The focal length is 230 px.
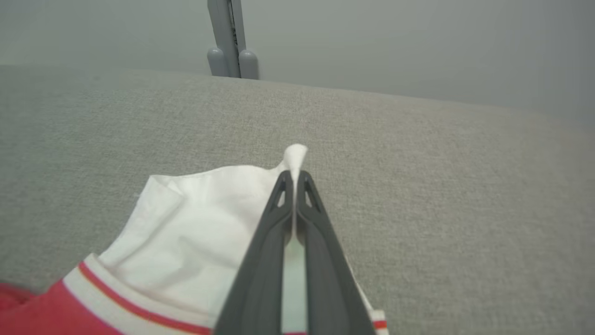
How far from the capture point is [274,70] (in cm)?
51.9

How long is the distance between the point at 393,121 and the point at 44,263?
0.906ft

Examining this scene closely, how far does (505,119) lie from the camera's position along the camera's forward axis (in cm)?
24.8

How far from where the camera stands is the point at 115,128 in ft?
0.602

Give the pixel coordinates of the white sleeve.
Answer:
(204, 224)

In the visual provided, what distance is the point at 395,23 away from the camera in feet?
1.333

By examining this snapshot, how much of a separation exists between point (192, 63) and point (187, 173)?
454 millimetres

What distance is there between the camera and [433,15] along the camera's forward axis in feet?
1.265

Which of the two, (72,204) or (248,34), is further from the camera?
(248,34)

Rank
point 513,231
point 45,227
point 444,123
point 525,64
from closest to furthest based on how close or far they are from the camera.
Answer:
point 45,227, point 513,231, point 444,123, point 525,64

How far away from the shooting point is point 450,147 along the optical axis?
0.678ft

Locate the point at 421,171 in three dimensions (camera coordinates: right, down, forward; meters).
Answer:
(0.102, 0.006, 0.184)

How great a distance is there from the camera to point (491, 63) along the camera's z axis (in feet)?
1.422

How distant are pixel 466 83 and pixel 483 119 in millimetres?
308

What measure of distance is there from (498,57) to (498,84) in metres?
0.067

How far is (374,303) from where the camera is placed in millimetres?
124

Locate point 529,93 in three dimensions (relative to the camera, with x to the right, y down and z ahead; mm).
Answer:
(503, -153, 466)

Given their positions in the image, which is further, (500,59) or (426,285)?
(500,59)
